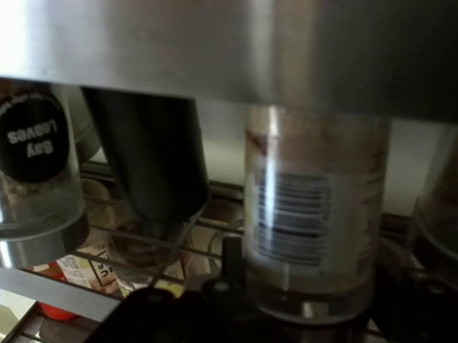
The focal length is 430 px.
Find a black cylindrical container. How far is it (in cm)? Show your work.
Position in the image: (148, 126)
Edge pixels: (107, 159), (201, 142)
Apparent size = sqrt((201 - 107)^2 + (159 - 142)^2) = 96 px
True size ≈ 3.6 cm
Depth = focal length * true size / apparent size = 430 * 3.6 / 96 = 16.1 cm
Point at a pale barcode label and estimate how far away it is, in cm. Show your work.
Position in the image: (290, 241)
Edge pixels: (255, 221), (328, 224)
Apparent size = sqrt((328 - 255)^2 + (224 - 221)^2) = 73 px
True size ≈ 2.1 cm
Depth = focal length * true size / apparent size = 430 * 2.1 / 73 = 12.4 cm
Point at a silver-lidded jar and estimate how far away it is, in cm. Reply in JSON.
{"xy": [9, 146], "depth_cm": 13.8}
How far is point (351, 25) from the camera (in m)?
0.074
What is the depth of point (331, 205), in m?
0.114
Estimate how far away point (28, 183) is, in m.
0.146
